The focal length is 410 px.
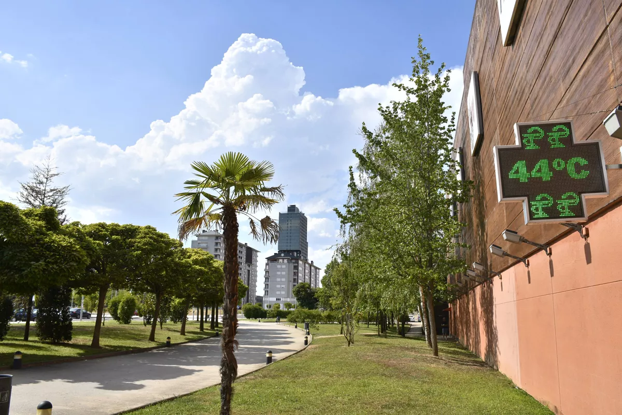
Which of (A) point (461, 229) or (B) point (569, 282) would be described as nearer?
(B) point (569, 282)

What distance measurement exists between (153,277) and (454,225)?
16158 mm

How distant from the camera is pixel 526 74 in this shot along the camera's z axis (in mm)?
8750

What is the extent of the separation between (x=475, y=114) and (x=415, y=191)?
12.4 ft

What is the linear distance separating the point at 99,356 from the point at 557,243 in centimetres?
1783

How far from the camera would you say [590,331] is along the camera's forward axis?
20.2 ft

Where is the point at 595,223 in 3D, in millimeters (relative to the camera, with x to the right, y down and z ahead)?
(3976, 228, 5777)

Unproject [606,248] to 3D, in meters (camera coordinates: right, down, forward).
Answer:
(3.89, 0.54, 5.44)

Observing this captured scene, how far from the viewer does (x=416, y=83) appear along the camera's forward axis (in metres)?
17.5

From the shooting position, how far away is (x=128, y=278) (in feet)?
72.6

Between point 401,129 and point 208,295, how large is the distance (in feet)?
77.3

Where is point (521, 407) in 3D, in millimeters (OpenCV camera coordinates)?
(4380, 4164, 8609)

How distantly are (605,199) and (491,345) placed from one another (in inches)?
448

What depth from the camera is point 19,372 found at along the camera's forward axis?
1260 centimetres

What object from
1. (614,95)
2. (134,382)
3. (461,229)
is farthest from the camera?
(461,229)

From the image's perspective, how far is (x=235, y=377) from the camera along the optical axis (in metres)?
6.93

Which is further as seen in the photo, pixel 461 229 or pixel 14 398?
pixel 461 229

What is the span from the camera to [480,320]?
57.5 feet

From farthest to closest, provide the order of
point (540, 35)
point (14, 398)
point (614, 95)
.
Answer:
point (14, 398) → point (540, 35) → point (614, 95)

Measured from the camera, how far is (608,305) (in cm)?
550

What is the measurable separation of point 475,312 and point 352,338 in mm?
7651

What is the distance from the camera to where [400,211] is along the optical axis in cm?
1722

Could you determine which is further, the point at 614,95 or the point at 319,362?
the point at 319,362
